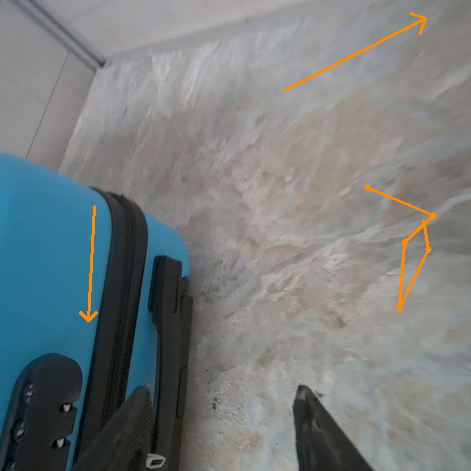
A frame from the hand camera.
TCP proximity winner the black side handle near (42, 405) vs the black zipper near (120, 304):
the black side handle
